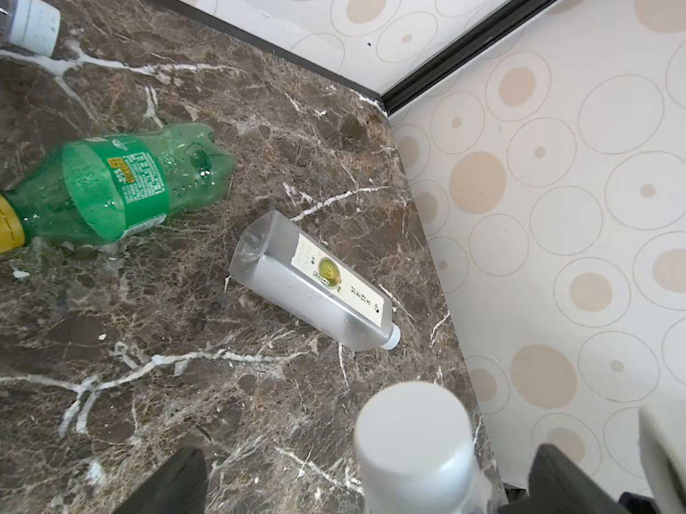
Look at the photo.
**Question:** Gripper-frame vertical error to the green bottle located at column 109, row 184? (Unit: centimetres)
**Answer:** up: 2.5 cm

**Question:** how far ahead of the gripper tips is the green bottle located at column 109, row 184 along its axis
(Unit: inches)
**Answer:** approx. 6.1 in

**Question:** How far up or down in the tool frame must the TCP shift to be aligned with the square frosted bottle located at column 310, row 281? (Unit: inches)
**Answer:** down: 3.0 in

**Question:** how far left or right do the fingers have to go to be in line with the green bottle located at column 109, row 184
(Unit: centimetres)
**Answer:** left: 15.0 cm

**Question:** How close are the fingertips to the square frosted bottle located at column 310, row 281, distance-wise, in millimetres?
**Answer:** approx. 239 mm

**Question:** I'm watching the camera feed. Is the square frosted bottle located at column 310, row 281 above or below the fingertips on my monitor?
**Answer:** above

